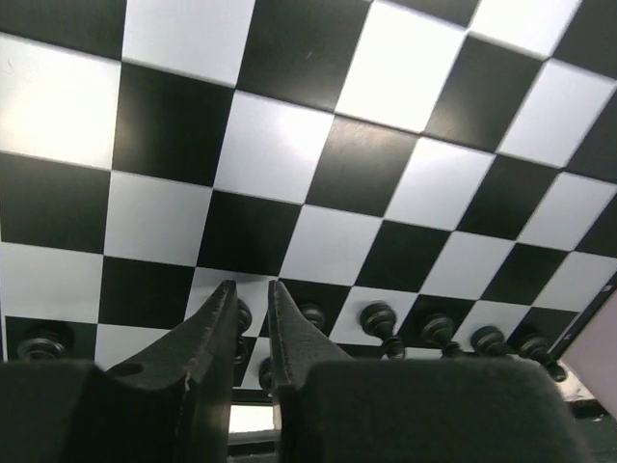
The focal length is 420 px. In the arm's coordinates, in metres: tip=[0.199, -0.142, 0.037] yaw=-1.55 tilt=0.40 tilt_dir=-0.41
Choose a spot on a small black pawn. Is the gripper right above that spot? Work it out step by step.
Small black pawn: pixel (534, 344)
Where the gripper would land: (249, 275)
Gap right in the picture ≈ 0.138 m
Gap up in the picture ≈ -0.054 m
Picture right, in the arm's axes = (cos(yaw), sin(yaw)) = (cos(-1.55), sin(-1.55)) = (0.021, -1.000)
Picture up, in the arm's axes = (-sin(yaw), cos(yaw)) = (1.000, 0.021)
Move = gap right × picture right + gap up × picture up = 0.138 × (0.021, -1.000) + (-0.054) × (1.000, 0.021) = (-0.051, -0.139) m
Target = tip + move = (0.199, -0.142) + (-0.051, -0.139) = (0.148, -0.281) m
Distance to move = √((-0.051)² + (-0.139)²) = 0.148 m
Lined up (within 0.02 m)? 0.148 ≥ 0.02, so no
